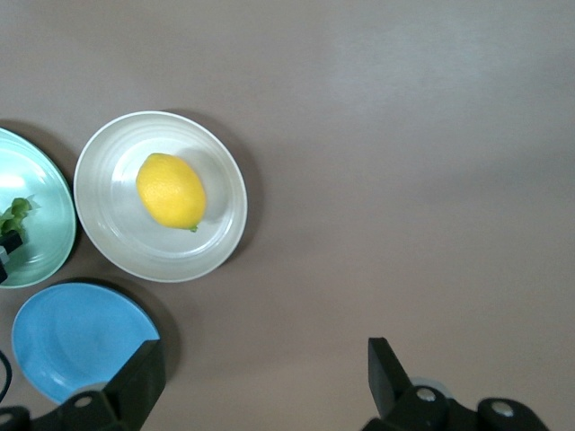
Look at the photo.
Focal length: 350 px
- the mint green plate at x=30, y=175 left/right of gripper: Left
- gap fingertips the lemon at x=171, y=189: 9.1 in
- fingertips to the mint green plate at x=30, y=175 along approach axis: 10.3 in
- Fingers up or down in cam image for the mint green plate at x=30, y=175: Up
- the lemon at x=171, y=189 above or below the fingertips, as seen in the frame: Above
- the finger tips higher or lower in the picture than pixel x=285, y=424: Higher
